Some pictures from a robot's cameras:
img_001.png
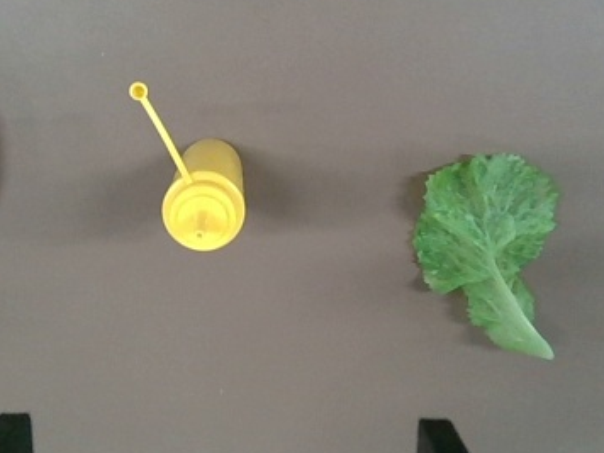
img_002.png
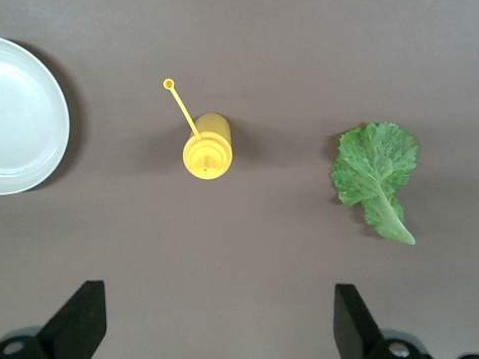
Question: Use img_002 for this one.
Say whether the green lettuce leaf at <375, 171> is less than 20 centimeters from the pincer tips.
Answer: No

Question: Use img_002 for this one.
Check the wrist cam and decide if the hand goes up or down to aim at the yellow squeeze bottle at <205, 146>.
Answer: Up

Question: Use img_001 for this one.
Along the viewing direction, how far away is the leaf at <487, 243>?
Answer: 51.0 centimeters

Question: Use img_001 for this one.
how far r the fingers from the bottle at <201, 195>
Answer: 21.4 centimeters

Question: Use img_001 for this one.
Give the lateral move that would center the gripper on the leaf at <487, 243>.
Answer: Right by 18.0 centimeters

